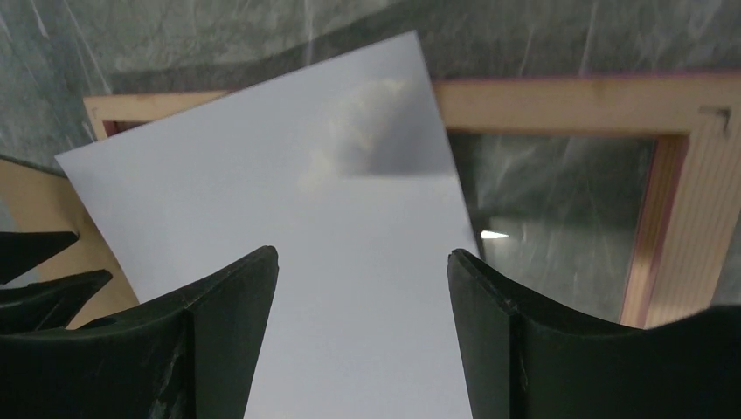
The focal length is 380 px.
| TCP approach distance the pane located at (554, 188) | 1.9 centimeters. |
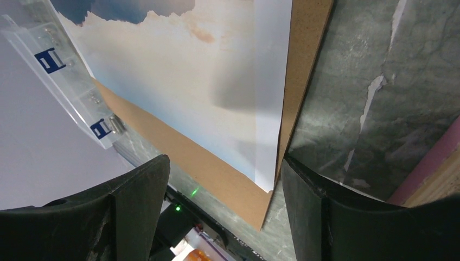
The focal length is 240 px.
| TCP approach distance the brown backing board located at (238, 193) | 2.2 centimeters. |
